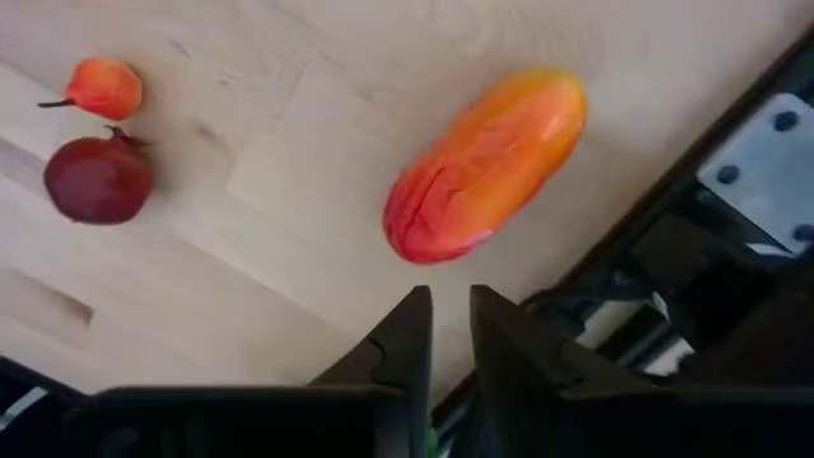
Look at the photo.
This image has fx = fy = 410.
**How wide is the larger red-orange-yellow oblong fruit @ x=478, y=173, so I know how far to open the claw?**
about 4.9 cm

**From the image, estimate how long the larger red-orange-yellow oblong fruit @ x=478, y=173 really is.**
about 11.5 cm

